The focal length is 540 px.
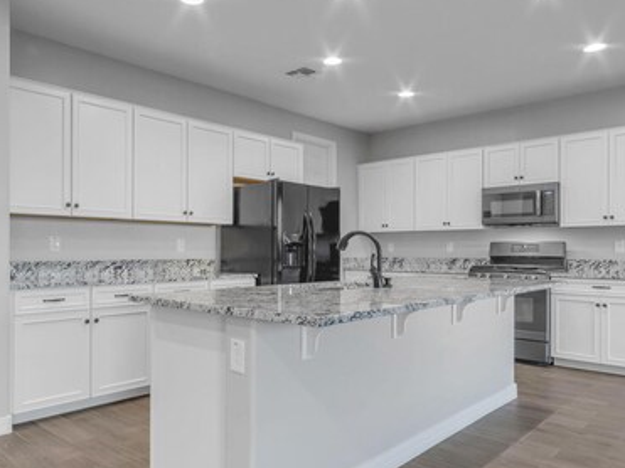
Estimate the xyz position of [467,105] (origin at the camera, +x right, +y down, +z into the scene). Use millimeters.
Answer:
(1645, -1380, 5916)

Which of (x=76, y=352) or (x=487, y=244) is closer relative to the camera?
(x=76, y=352)

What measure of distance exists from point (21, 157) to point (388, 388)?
8.78ft

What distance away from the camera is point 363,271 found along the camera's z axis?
6761 mm

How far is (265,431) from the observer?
1994 mm

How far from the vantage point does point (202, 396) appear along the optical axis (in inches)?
86.6

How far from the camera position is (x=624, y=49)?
4.32m

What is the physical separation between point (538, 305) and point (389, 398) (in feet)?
10.0

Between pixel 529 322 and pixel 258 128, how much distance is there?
3305 millimetres

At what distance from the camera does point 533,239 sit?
5.83m

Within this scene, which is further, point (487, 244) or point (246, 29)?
point (487, 244)

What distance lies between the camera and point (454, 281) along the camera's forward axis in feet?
11.8

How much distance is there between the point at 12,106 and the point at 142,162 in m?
1.01

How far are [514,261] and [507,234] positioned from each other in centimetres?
32

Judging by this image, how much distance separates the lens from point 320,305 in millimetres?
2087

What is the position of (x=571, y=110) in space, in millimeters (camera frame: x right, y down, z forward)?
(2583, -1239, 5607)

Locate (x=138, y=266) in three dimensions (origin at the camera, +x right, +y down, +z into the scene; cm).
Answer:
(-146, 28, 440)

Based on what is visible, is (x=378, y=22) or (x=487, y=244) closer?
(x=378, y=22)

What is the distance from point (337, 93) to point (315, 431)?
3894 mm

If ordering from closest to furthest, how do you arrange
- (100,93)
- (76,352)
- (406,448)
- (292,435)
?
(292,435), (406,448), (76,352), (100,93)

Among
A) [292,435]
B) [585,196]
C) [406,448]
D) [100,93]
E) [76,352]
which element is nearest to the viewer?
[292,435]

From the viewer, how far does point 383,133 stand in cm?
715

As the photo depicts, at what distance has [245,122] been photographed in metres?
5.50
